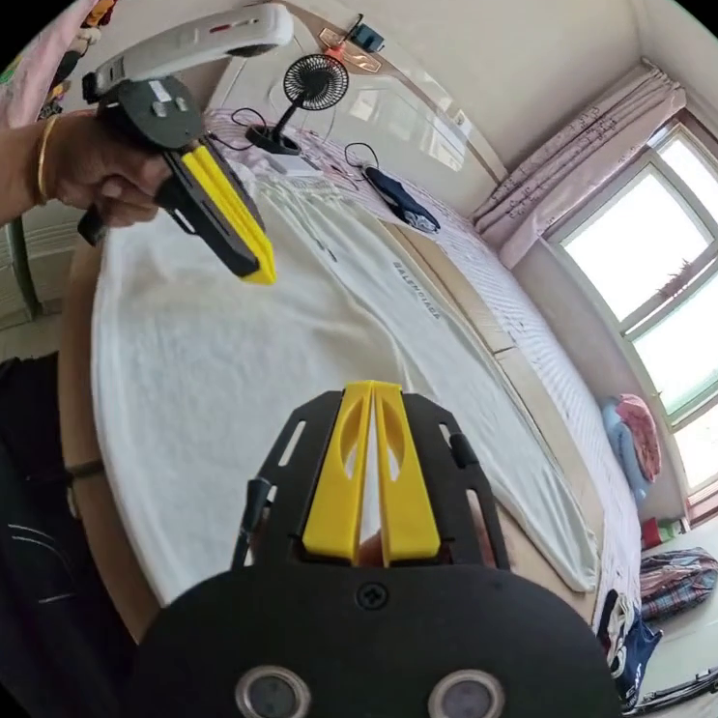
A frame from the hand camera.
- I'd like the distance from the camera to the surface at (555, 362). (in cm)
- 134.1cm
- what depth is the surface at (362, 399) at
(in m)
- 0.107m
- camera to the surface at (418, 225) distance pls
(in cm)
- 112.4cm
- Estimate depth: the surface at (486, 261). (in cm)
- 164.8cm
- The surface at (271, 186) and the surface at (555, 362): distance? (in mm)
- 1622mm
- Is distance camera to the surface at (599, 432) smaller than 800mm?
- Nope
